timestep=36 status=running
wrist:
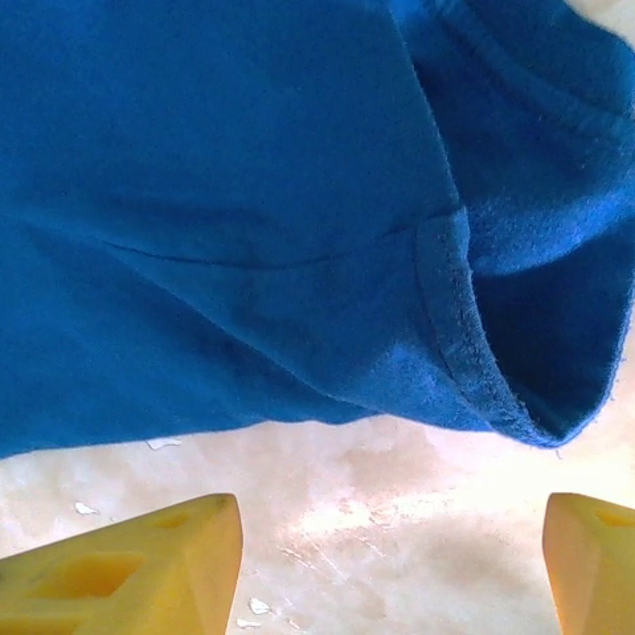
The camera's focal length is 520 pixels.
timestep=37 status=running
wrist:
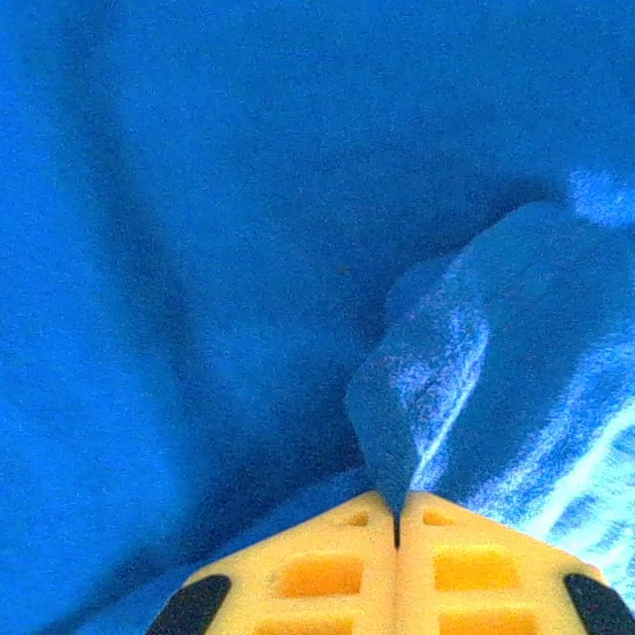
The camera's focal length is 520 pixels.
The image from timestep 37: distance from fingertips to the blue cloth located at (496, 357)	5 centimeters
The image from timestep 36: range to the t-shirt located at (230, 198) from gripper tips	10 centimeters
